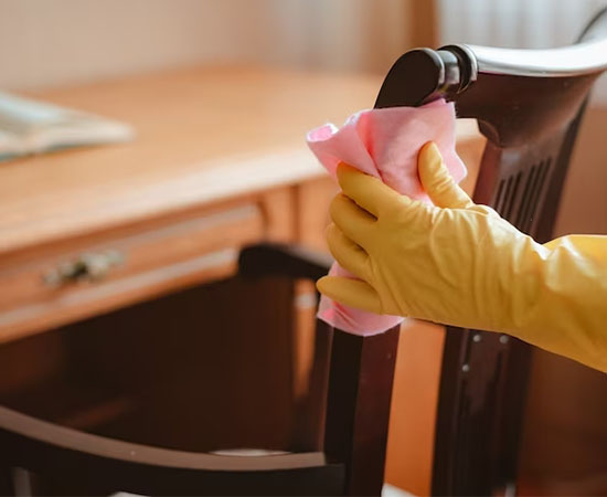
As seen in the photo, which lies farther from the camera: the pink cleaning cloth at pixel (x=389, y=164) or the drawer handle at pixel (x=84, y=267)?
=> drawer handle
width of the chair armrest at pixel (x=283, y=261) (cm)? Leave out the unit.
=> 4.0
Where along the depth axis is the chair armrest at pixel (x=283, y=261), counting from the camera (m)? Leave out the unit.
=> 1.946
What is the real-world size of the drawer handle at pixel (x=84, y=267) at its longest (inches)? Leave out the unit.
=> 4.1
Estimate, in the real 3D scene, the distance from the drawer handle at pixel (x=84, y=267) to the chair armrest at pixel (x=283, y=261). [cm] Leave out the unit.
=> 25.8
